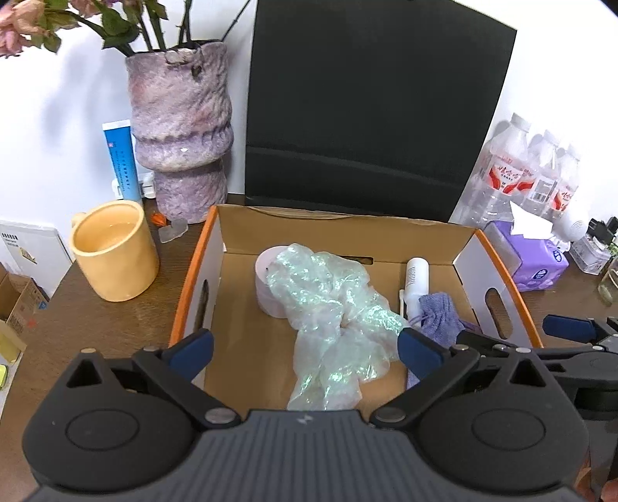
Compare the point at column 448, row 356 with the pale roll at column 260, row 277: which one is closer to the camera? point at column 448, row 356
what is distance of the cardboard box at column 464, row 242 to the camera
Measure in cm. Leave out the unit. 35.3
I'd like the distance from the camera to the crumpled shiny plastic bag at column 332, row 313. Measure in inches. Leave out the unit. 9.1
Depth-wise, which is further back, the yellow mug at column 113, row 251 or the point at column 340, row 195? point at column 340, row 195
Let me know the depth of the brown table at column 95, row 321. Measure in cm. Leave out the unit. 25.6
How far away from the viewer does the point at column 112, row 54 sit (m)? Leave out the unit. 0.300
